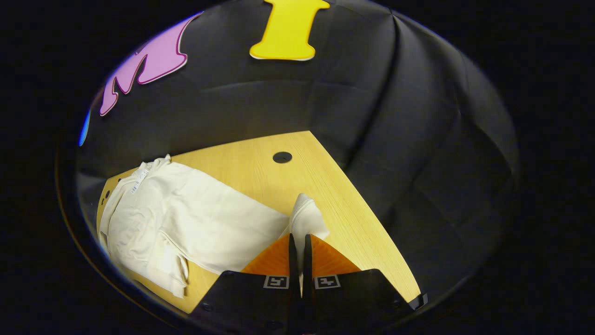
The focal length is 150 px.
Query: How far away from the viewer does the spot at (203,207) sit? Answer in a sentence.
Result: Measured from the camera, the spot at (203,207) is 0.269m away.
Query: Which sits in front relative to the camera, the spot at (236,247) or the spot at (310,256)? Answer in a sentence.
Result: In this photo, of the spot at (236,247) and the spot at (310,256), the one closer to the camera is the spot at (310,256).
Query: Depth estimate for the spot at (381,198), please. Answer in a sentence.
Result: The spot at (381,198) appears at a camera distance of 0.573m.
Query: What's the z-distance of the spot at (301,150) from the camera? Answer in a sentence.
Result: The estimated depth of the spot at (301,150) from the camera is 0.451m.
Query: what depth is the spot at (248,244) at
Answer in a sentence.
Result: The spot at (248,244) has a depth from the camera of 0.222m.
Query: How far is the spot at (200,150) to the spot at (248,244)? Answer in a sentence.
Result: distance from the spot at (200,150) to the spot at (248,244) is roughly 0.399m
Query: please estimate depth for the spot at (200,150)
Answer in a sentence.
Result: The depth of the spot at (200,150) is 0.433m.
